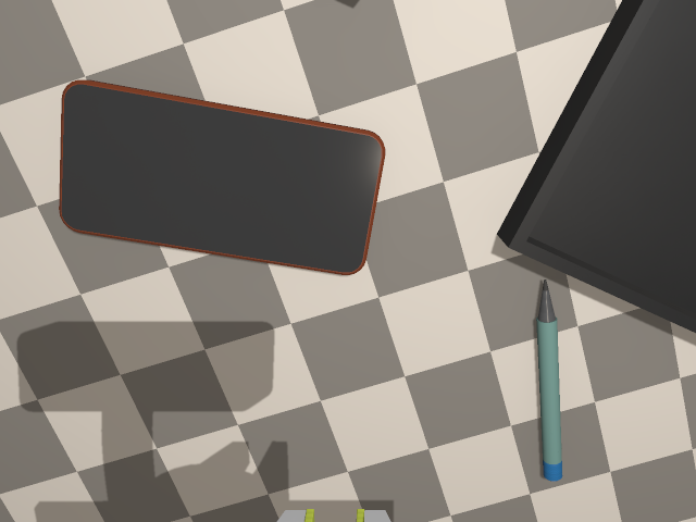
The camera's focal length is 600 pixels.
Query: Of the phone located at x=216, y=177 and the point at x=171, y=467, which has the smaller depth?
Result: the phone located at x=216, y=177
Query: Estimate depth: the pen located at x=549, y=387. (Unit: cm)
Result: 32.0 cm
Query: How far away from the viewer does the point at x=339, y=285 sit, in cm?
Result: 31.5 cm
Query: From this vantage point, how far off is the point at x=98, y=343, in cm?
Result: 32.7 cm
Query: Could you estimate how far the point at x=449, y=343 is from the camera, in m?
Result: 0.324 m
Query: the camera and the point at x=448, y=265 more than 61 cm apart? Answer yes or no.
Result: no
